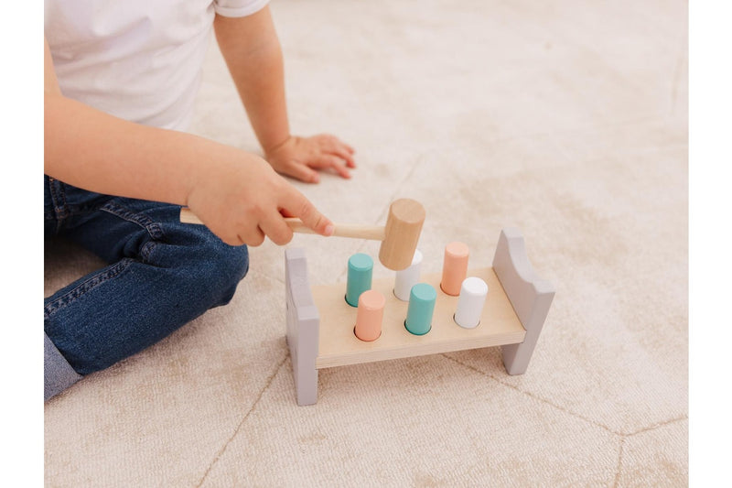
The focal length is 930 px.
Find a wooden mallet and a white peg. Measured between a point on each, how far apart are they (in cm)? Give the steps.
Wooden mallet: pixel (387, 233), depth ≈ 75.0 cm
White peg: pixel (470, 302), depth ≈ 80.8 cm
Offset in the image plane ≈ 9.4 cm
Depth offset = 80.8 - 75.0 = 5.8 cm
Straight-line distance = √(offset in the image plane² + depth offset²) = √(9.4² + 5.8²) = 11.0 cm
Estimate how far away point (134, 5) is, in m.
0.824
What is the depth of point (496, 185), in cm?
109.9
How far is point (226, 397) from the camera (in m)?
0.837
